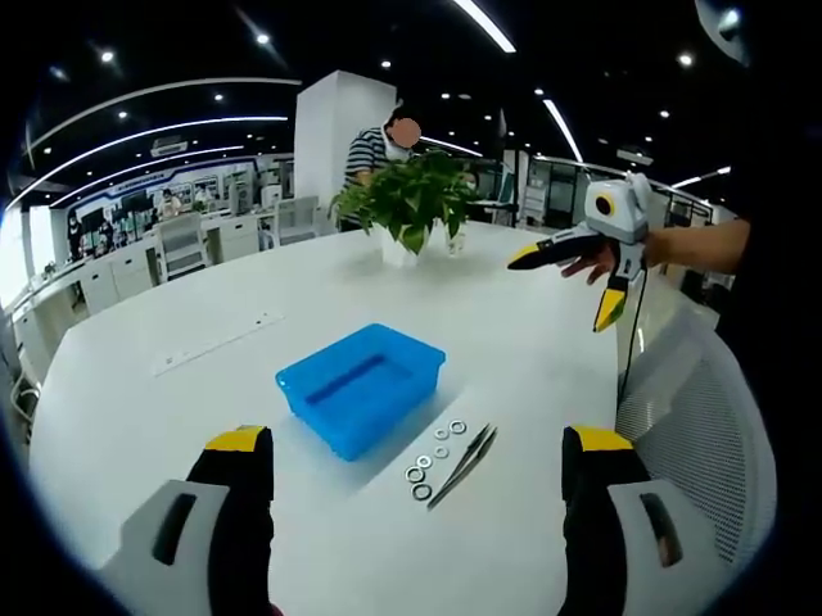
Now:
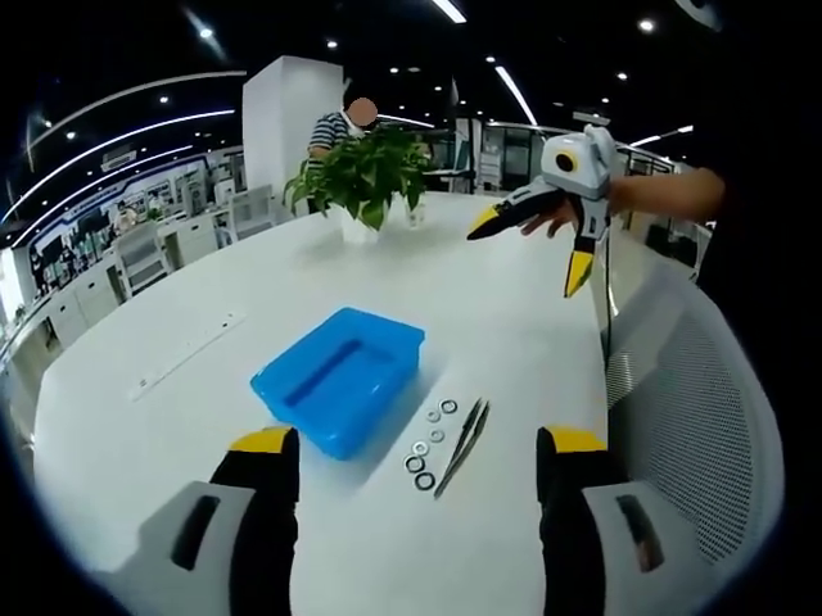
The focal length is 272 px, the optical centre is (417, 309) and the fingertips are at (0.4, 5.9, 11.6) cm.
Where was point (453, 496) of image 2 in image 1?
[449, 509]
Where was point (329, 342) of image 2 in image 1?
[355, 352]
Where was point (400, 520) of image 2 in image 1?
[395, 526]
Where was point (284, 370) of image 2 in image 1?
[309, 371]
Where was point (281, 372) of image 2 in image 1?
[306, 373]
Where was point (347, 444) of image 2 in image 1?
[356, 447]
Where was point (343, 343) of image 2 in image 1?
[368, 355]
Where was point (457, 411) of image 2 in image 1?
[466, 432]
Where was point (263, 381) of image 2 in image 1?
[288, 378]
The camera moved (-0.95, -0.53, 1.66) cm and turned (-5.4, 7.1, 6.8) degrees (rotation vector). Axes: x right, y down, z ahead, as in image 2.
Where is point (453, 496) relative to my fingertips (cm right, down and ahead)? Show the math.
Match in image 1: (449, 509)
Lens distortion: too large to triangulate
Depth ≈ 19.0 cm
Right of the camera ≈ 3.0 cm
Down from the camera ≈ 15.9 cm
From the fingertips = (right, down, depth) − fingertips = (3.0, 15.9, 19.0) − (0.4, 5.9, 11.6) = (2.6, 10.0, 7.4) cm
Is that point where the fingertips would close? no
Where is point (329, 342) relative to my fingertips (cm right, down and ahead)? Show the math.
Match in image 1: (355, 352)
Lens distortion: small
Corrected for the turn = (355, 352) rotated by (5.4, -7.1, -6.8) degrees = (324, 336)
Parallax in y = 336 − 342 = -6 px, too small to triangulate
Depth ≈ 33.2 cm
Right of the camera ≈ -11.2 cm
Down from the camera ≈ 4.1 cm
From the fingertips = (right, down, depth) − fingertips = (-11.2, 4.1, 33.2) − (0.4, 5.9, 11.6) = (-11.6, -1.8, 21.6) cm
Is that point where the fingertips would close? no
